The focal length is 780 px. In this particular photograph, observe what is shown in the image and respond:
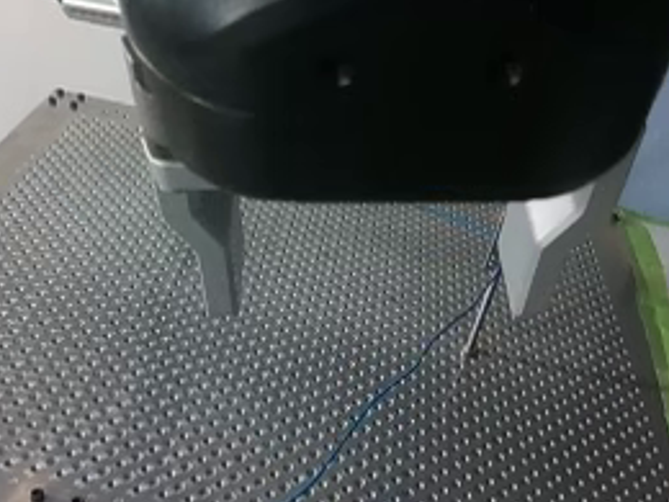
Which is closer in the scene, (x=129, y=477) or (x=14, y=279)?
(x=129, y=477)

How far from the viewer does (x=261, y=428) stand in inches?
26.16

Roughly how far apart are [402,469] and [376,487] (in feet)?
0.105

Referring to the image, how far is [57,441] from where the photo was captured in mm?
615

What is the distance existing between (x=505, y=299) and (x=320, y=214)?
9.74 inches

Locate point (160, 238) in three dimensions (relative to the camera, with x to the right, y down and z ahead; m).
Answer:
(-0.195, -0.014, 0.871)

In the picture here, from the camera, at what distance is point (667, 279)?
99.5cm

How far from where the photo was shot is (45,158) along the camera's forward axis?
96.6 centimetres

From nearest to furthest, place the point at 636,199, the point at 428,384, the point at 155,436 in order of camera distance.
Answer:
1. the point at 155,436
2. the point at 428,384
3. the point at 636,199

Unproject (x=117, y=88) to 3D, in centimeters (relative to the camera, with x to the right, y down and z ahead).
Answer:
(-45.1, -33.6, 162.4)

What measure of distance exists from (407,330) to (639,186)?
0.662m

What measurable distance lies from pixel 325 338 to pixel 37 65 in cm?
113.0

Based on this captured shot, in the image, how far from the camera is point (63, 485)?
0.582 meters

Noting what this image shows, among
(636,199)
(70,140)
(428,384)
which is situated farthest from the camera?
(636,199)

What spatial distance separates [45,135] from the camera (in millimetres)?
1015

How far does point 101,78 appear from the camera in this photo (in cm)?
161.5

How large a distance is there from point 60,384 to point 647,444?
1.755 ft

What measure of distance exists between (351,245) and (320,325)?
0.162m

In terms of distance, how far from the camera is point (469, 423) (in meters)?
0.716

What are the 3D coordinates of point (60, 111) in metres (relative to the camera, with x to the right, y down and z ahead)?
(-0.376, -0.191, 1.072)

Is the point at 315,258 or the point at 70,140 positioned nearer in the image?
the point at 315,258

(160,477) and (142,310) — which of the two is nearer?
(160,477)

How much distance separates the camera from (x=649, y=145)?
1330mm
